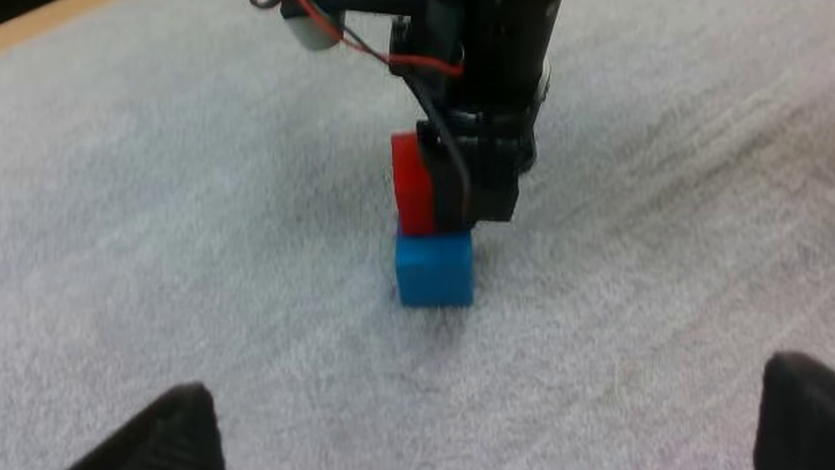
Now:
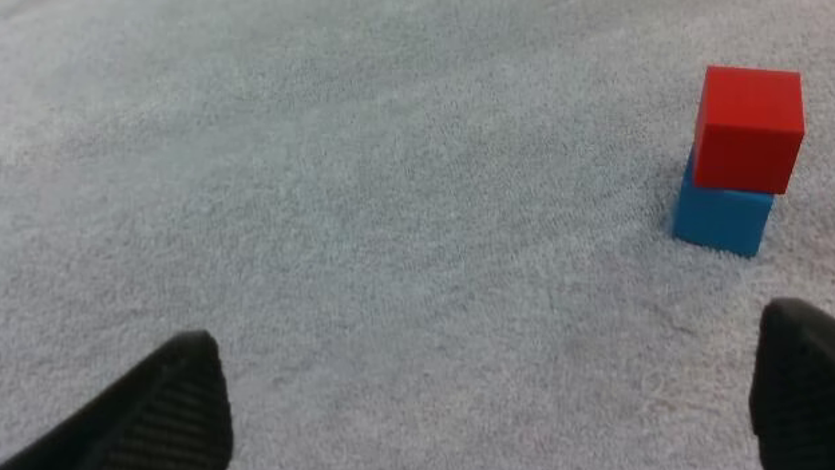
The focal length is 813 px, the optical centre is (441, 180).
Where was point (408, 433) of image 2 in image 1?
out of view
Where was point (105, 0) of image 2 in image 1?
out of view
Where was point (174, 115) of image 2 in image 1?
out of view
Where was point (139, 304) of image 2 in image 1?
out of view
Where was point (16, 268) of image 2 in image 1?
out of view
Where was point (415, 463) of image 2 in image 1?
out of view
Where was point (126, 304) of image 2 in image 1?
out of view
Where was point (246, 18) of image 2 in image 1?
out of view
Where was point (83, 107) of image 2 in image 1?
out of view
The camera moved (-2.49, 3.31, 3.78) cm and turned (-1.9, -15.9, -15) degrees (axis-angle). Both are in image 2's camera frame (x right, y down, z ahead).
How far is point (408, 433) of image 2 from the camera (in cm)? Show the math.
In image 1: out of view, so can't triangulate
Depth by eye ~ 31.4 cm
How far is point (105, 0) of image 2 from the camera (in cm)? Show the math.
In image 1: out of view, so can't triangulate
Depth by eye ~ 59.3 cm
